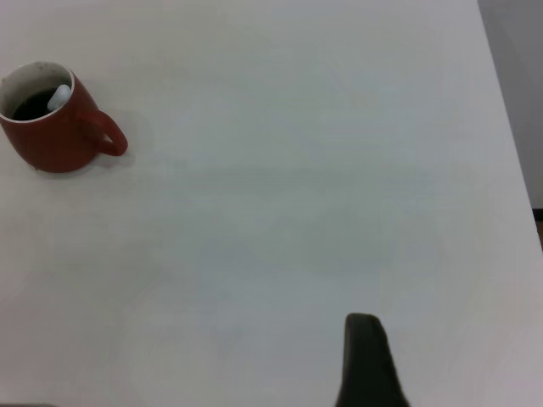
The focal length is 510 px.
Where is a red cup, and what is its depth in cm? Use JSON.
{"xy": [59, 142], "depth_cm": 51.1}
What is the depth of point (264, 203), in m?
0.532
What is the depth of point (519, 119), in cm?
97.3
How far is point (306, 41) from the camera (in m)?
0.641
